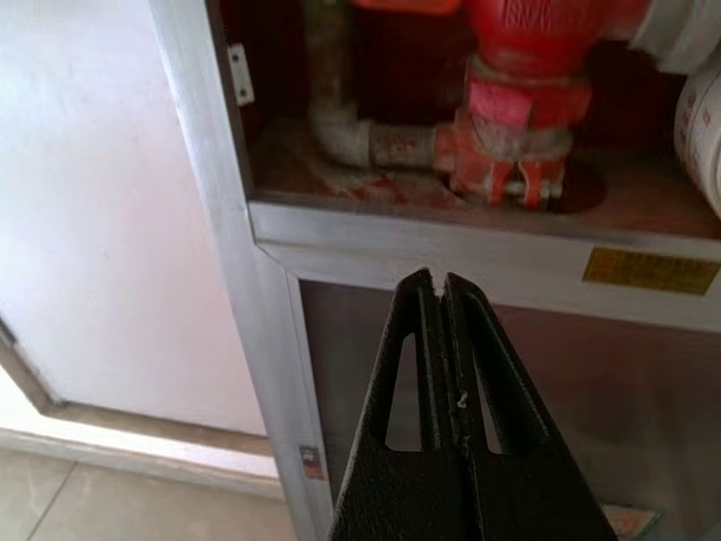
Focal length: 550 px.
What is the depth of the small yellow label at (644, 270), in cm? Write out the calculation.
True size: about 9.0 cm
Opposite edges: (587, 263), (714, 279)
Apparent size = sqrt((714 - 587)^2 + (279 - 263)^2) = 128 px
Depth = focal length * true size / apparent size = 550 * 9.0 / 128 = 38.7 cm
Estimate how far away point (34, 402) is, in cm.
113.4
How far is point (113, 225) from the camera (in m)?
0.76
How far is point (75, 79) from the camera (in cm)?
60.5
